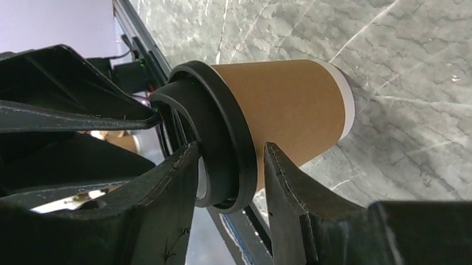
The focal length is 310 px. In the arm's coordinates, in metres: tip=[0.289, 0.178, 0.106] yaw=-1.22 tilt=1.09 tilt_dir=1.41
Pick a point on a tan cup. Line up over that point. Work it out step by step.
Tan cup: at (296, 103)
Going straight down, the gripper lands at: (230, 148)
Gap right in the picture ~ -0.004 m
Gap up in the picture ~ 0.013 m
Picture right, in the arm's axes = (cos(yaw), sin(yaw)) = (cos(-1.22), sin(-1.22)) = (0.344, -0.939)
Picture up, in the arm's axes = (-sin(yaw), cos(yaw)) = (0.939, 0.344)
Move = gap right * picture right + gap up * picture up = -0.004 * (0.344, -0.939) + 0.013 * (0.939, 0.344) = (0.011, 0.008) m
Target = tip + move = (0.289, 0.178) + (0.011, 0.008) = (0.300, 0.186) m
Length of the move = sqrt(0.011**2 + 0.008**2) = 0.014 m
Lined up to begin with (within 0.02 m)? 0.014 < 0.02, so yes
